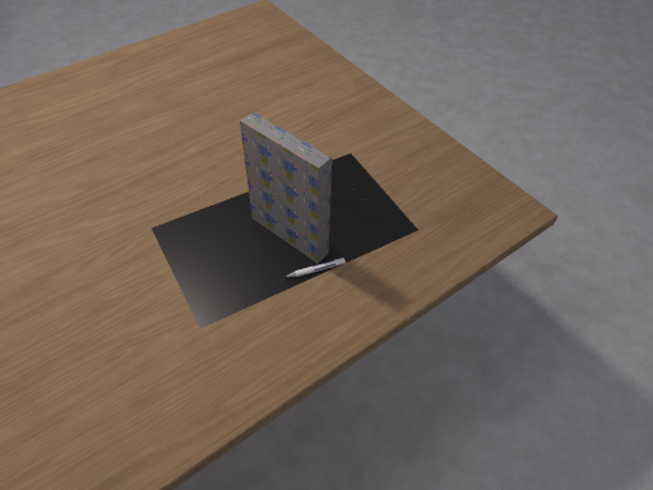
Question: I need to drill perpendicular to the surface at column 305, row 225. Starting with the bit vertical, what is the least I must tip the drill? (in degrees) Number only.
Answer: 90

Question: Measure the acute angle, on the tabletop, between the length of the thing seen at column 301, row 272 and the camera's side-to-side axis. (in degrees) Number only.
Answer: 20

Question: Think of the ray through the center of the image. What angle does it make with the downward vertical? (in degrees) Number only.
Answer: 39

